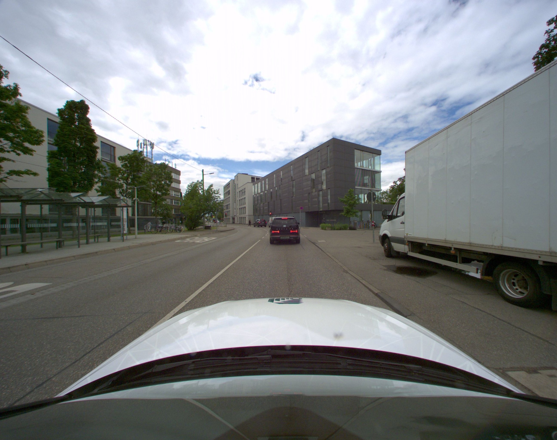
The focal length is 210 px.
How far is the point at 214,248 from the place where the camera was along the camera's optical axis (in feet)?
39.0

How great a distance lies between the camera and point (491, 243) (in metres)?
3.49

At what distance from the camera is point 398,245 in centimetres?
685

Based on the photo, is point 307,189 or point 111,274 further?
point 307,189

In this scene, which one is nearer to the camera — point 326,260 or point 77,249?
point 326,260

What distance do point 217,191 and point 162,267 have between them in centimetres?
2459

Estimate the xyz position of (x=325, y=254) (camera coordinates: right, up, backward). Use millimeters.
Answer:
(1823, -1483, -8887)

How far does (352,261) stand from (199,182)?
27396 millimetres

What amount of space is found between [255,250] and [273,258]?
2.11 metres

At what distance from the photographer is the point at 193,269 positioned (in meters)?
6.57

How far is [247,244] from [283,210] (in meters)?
33.1

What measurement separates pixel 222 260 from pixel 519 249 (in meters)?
7.68

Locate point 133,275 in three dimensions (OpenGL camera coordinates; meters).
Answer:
(-4.38, -1.66, -6.12)

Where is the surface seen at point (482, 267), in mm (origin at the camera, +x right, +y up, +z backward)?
(3715, -887, -3878)

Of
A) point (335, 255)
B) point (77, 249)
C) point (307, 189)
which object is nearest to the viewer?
point (335, 255)

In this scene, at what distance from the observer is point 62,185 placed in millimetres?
19021

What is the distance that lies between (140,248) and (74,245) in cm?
329

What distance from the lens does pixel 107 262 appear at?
26.4 ft

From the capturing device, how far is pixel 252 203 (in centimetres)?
7328

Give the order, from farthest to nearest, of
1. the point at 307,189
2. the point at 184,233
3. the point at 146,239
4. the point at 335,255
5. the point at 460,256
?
1. the point at 307,189
2. the point at 184,233
3. the point at 146,239
4. the point at 335,255
5. the point at 460,256

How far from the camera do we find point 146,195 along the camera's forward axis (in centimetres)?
3185

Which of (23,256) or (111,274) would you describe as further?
(23,256)

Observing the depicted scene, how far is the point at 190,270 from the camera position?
6538 mm
